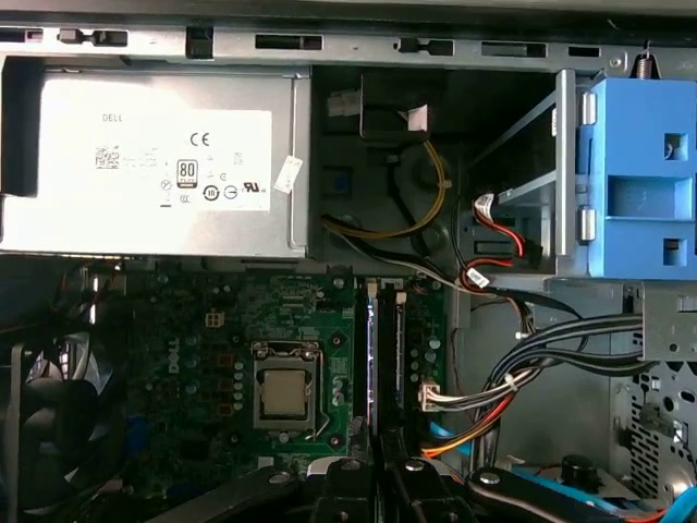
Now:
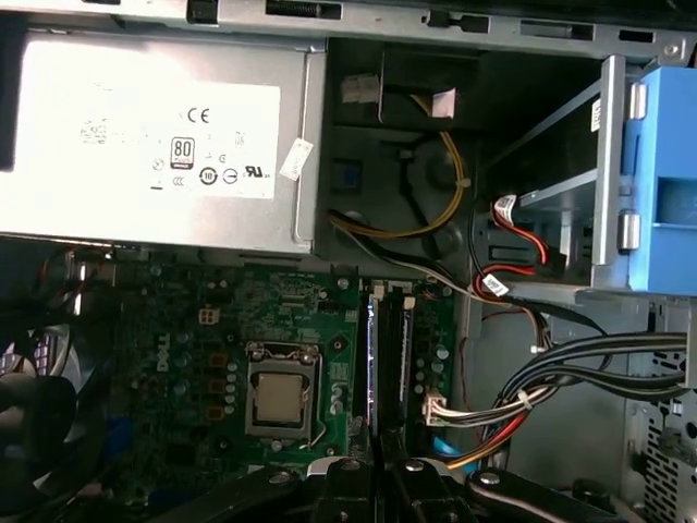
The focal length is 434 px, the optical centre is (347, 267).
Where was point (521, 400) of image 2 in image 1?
[507, 382]
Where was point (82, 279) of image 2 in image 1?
[95, 290]
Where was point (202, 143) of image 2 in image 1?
[204, 164]
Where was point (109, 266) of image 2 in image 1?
[120, 277]
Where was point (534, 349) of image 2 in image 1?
[518, 335]
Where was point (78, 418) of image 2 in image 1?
[101, 419]
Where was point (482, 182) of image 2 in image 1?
[465, 182]
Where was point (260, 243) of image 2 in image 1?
[260, 250]
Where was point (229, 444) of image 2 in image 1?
[239, 438]
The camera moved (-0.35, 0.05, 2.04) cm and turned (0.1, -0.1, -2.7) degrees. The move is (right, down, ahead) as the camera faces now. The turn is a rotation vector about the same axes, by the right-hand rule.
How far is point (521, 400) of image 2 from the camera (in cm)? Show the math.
In image 1: (507, 382)
Lens distortion: small
Corrected for the turn = (507, 382) rotated by (-0.1, 0.1, 2.7) degrees = (502, 390)
Shift in x = 502 - 521 = -19 px
Pixels from centre = 502 - 347 = 155 px
Depth = (focal length * move right - pixels from centre * move ahead) / shift = (434 * (-0.35) - 155 * 2.04) / (-19) = (-151.9 - 316.2) / (-19) = -468.1 / (-19) = 24.6 cm
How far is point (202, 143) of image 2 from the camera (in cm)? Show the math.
In image 1: (204, 164)
Lens distortion: small
Corrected for the turn = (204, 164) rotated by (-0.1, 0.1, 2.7) degrees = (210, 158)
Shift in y = 158 - 143 = 15 px
Pixels from centre = 158 - 267 = -109 px
Depth = (focal length * move down - pixels from centre * move ahead) / shift = (434 * 0.05 - (-109) * 2.04) / 15 = (21.7 - (-222.36)) / 15 = 244.06 / 15 = 16.3 cm
